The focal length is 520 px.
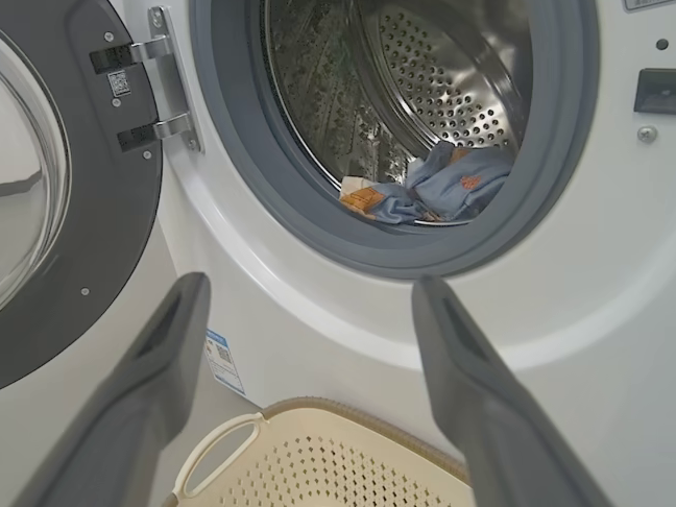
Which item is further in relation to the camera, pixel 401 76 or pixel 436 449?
pixel 401 76

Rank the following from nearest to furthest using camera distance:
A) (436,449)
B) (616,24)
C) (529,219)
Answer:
(616,24)
(529,219)
(436,449)

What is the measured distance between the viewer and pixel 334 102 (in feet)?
2.09

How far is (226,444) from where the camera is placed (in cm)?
49.0

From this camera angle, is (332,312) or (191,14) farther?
(332,312)

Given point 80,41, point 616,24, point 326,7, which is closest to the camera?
point 616,24

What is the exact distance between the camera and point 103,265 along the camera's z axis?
18.66 inches

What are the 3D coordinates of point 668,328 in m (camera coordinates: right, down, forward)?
(0.175, 0.040, 0.290)

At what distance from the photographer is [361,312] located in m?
0.47

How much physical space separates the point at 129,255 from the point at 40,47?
0.677 ft

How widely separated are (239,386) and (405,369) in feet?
1.02

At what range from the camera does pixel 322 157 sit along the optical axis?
52.3 cm

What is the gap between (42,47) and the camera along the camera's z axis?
371 millimetres

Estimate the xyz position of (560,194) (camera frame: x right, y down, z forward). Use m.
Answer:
(0.128, -0.035, 0.308)

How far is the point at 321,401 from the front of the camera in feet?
1.73

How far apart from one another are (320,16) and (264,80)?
17.7cm

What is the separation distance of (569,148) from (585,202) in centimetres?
3.4

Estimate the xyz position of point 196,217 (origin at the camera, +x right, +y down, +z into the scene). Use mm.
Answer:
(-155, -37, 534)

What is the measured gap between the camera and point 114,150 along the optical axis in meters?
0.44

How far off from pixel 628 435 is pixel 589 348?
64 millimetres

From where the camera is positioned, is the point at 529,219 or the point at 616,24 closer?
the point at 616,24

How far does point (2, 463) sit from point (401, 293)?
595mm

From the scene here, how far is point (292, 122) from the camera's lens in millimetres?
512
